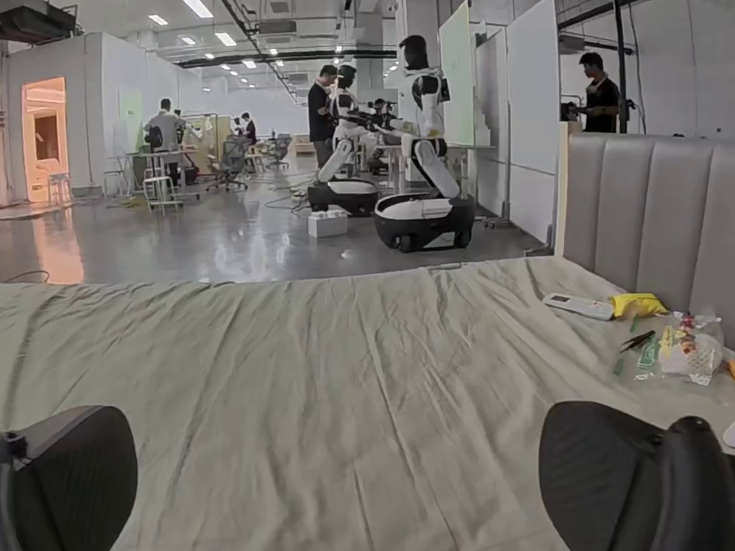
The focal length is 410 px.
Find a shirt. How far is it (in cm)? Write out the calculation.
Pixel: (322, 129)
Endpoints: (318, 84), (322, 140)
Span in pixels = √((322 − 318)² + (140 − 84)²) = 56 px
Physical span ≈ 64.7 cm
Depth = focal length × physical span / span in pixels = 410 × 64.7 / 56 = 473.7 cm
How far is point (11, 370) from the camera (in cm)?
53.3
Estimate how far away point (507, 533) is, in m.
0.28
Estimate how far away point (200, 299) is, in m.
0.89
